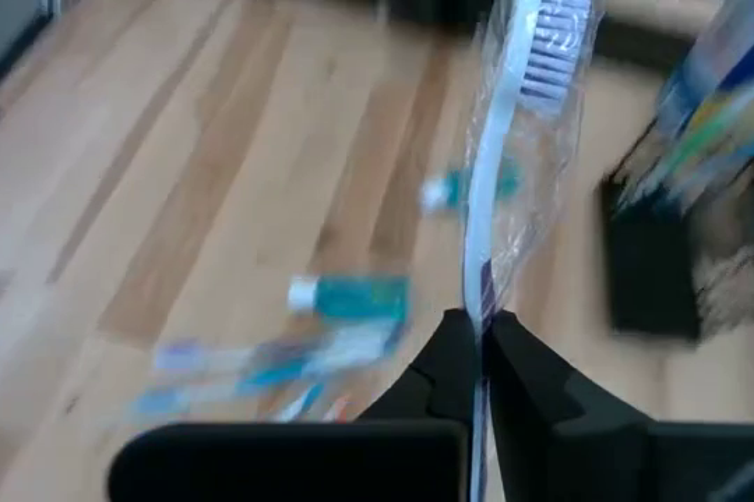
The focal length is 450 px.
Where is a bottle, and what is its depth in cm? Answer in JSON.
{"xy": [344, 297], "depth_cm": 35.1}
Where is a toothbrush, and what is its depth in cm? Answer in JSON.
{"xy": [536, 64], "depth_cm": 10.8}
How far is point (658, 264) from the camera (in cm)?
38.9
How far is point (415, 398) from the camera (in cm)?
6.5
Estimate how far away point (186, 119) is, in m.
0.42
